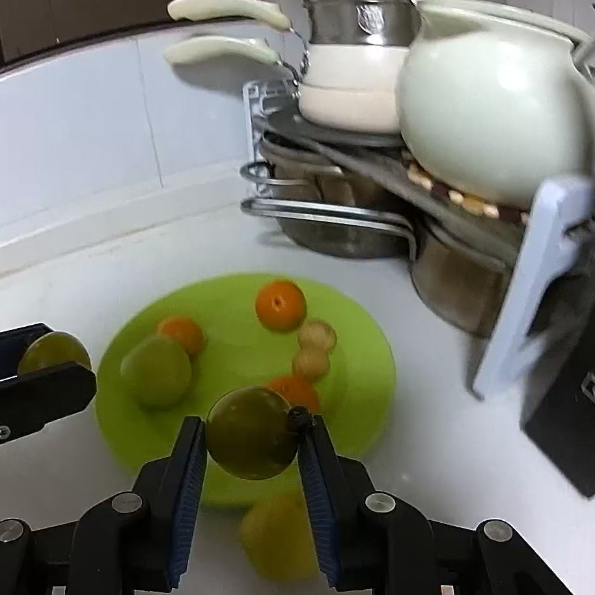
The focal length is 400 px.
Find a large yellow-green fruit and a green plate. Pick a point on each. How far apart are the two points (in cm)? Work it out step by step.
Large yellow-green fruit: pixel (251, 442), depth ~ 10.7 cm
Green plate: pixel (244, 354), depth ~ 32.2 cm
Gap across the image ~ 0.8 cm
Depth gap = 32.2 - 10.7 = 21.5 cm
Total distance = sqrt(gap across the image**2 + depth gap**2) = sqrt(0.8**2 + 21.5**2) = 21.5 cm
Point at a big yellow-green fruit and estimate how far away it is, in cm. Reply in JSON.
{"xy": [276, 539], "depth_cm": 17.0}
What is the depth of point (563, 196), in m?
0.15
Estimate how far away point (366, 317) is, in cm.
31.5
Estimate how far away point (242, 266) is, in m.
0.43
